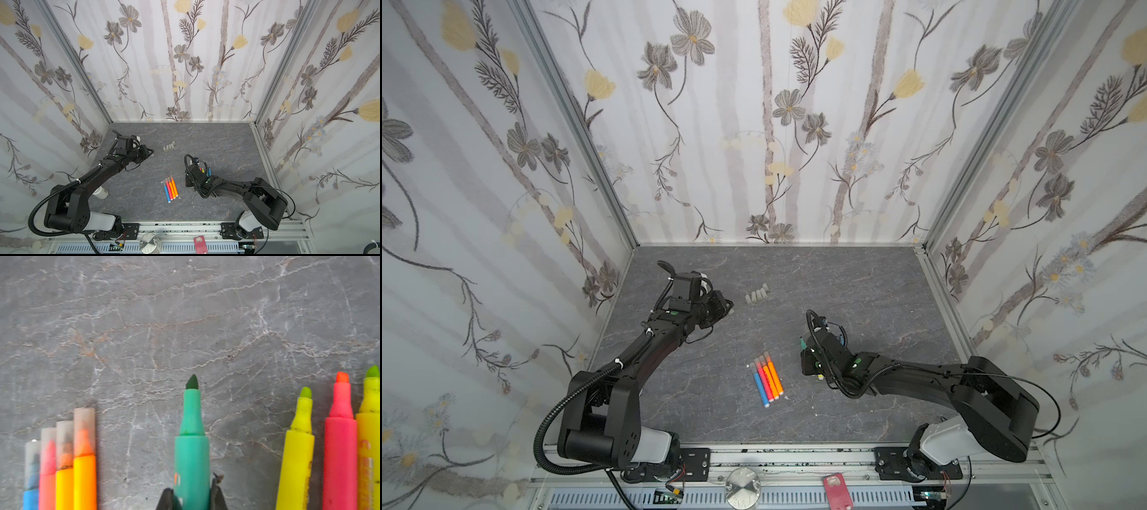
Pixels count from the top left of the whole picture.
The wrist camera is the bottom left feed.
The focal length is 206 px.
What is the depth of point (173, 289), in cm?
17.7
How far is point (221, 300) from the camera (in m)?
0.162
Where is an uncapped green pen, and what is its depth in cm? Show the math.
Location: (191, 429)
Edge pixels: (175, 473), (209, 473)
Size in pixels = 209 − 175 = 34 px
Physical size ≈ 1.4 cm
Distance from the camera = focal length × physical size ÷ size in pixels = 206 × 1.4 ÷ 34 = 8.5 cm
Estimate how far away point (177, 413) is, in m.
0.154
